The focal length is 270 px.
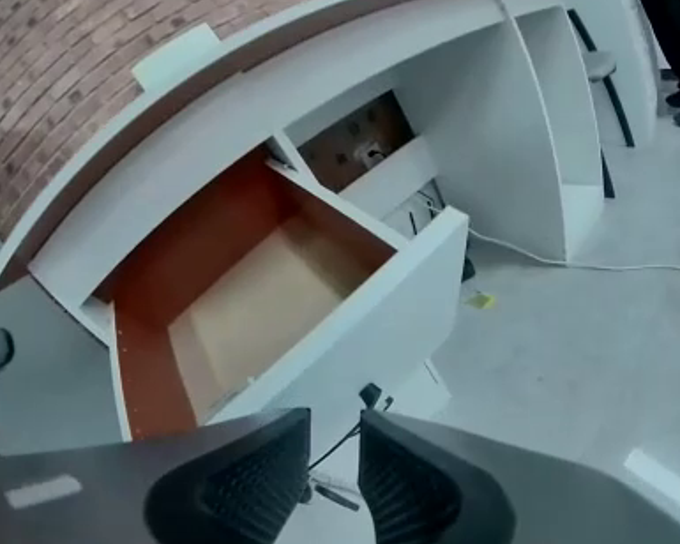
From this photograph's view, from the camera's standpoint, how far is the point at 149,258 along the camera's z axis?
1.034 ft

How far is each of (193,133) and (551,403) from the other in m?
0.755

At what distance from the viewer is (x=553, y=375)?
47.3 cm

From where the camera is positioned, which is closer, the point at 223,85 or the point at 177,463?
the point at 177,463

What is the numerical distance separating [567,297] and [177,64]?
118.5 centimetres

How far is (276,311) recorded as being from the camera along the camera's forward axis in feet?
1.056

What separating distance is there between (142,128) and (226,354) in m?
0.268

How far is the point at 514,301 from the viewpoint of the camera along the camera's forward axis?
663 millimetres

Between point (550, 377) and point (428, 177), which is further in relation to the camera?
point (428, 177)

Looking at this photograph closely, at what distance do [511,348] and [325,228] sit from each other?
0.565 meters

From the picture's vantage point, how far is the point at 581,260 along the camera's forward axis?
610 mm

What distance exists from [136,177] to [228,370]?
0.242 m

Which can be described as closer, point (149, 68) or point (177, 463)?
point (177, 463)

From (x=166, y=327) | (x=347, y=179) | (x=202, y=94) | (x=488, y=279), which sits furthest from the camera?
(x=347, y=179)

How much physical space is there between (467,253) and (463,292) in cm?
19.0

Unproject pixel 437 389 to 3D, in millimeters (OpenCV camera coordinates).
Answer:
(213, 256, 534)

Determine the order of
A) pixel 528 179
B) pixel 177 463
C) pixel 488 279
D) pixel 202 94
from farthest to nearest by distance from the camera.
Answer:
1. pixel 488 279
2. pixel 528 179
3. pixel 202 94
4. pixel 177 463

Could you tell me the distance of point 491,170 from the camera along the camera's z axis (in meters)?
0.653

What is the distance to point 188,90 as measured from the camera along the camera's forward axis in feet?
0.654

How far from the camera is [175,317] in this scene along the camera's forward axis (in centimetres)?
36.9

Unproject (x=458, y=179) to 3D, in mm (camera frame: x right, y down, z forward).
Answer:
(375, -296, 786)

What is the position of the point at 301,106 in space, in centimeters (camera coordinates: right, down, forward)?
(-4.4, -19.1, 28.0)

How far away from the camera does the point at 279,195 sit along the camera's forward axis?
14.52 inches
